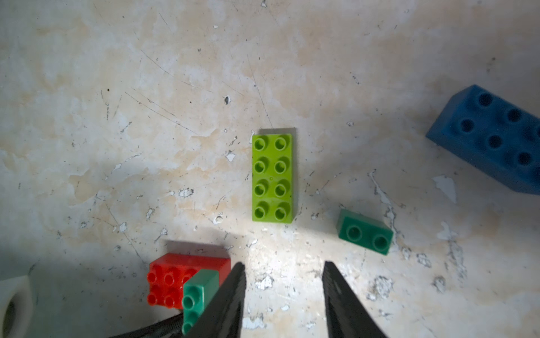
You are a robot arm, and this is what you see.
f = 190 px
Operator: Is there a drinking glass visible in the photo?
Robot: No, there is not.
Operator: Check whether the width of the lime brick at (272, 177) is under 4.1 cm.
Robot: Yep.
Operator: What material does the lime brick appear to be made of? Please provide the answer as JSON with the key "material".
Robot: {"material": "plastic"}
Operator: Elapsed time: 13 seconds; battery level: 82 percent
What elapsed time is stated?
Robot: 13 seconds
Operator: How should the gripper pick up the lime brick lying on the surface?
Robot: It should grasp the brick gently by two opposite sides and lift it straight up.
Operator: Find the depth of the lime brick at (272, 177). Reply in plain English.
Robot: The depth is 14 cm.
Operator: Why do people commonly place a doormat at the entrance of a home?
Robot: A doormat allows people to wipe dirt and moisture from their shoes before they enter.
